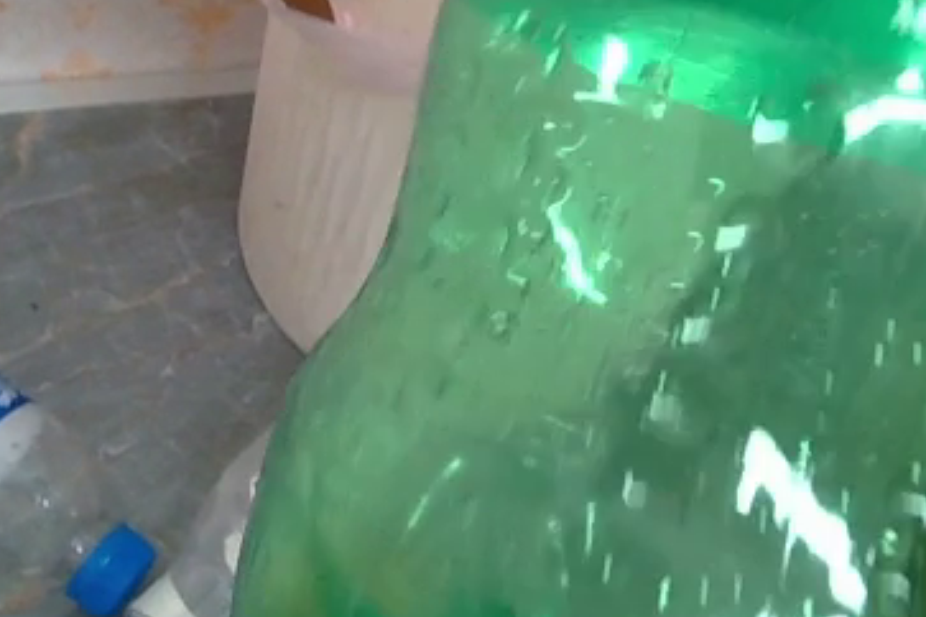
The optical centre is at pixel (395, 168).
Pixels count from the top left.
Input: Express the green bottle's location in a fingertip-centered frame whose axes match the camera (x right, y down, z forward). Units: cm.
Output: (3.1, -4.4, -1.8)
